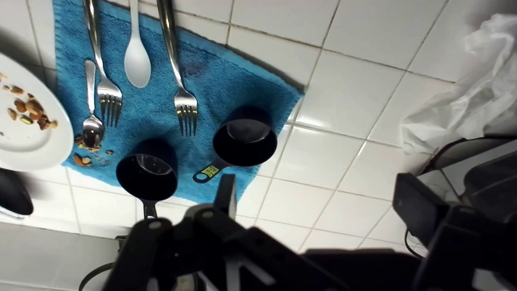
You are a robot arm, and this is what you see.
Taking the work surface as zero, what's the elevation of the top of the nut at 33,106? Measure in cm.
2.8
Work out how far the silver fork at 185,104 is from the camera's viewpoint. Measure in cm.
38.6
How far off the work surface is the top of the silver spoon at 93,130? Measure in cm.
2.1
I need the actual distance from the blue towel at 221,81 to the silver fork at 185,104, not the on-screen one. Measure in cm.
5.7
